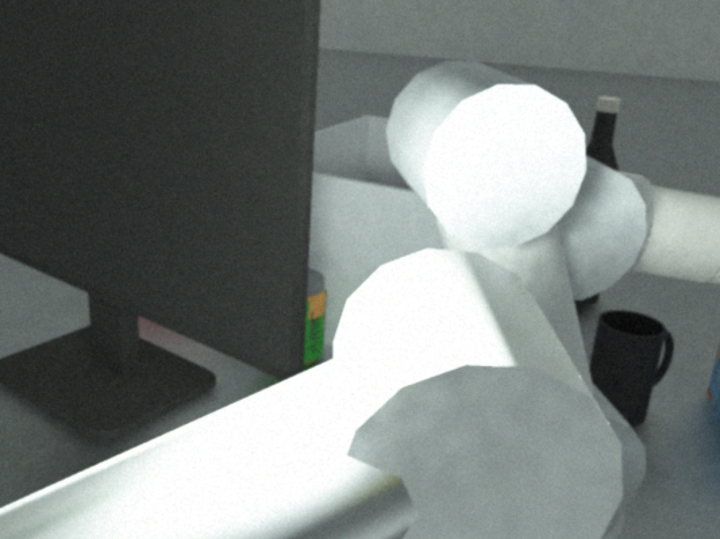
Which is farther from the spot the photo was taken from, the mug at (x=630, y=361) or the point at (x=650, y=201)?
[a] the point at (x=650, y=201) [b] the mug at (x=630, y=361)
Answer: [b]
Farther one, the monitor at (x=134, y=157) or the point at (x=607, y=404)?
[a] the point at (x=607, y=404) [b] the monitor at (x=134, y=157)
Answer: [b]
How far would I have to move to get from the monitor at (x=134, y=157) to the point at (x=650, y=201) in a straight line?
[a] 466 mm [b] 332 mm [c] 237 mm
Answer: [a]
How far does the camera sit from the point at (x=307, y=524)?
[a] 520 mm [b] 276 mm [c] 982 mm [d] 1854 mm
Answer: [b]
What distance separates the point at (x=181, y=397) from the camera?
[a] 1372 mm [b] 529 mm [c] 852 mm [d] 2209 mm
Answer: [c]
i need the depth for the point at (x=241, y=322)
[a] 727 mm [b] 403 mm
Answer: [a]
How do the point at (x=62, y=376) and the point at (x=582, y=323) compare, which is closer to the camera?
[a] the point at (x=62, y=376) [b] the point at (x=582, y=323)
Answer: [a]
